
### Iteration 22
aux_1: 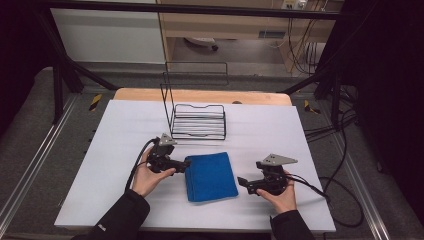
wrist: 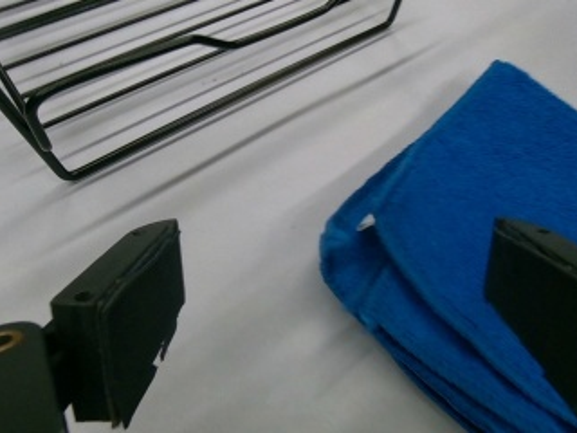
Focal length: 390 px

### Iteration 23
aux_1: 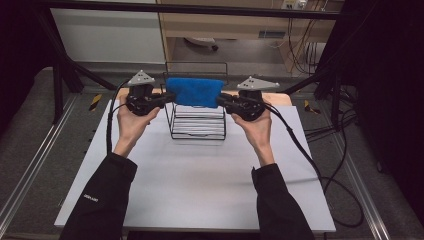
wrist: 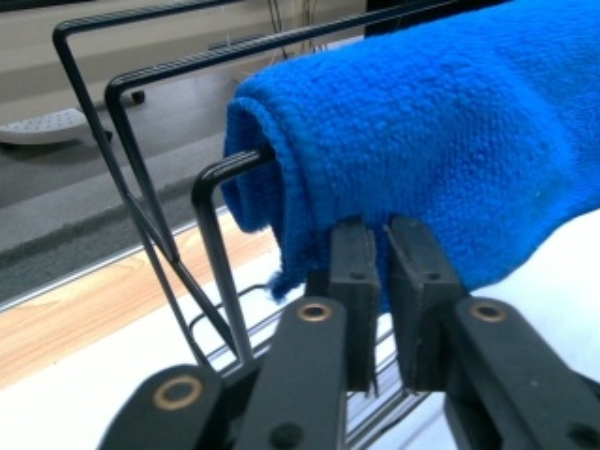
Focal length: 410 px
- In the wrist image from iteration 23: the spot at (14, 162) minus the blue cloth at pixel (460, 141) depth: 148.6 centimeters
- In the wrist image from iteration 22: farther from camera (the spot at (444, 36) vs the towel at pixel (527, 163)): the spot at (444, 36)
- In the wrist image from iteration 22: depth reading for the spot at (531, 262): 8.2 centimeters
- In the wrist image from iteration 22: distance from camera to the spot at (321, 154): 18.8 centimeters
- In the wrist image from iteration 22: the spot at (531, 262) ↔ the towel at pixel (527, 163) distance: 12.2 centimeters
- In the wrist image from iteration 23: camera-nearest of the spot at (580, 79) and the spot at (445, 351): the spot at (445, 351)
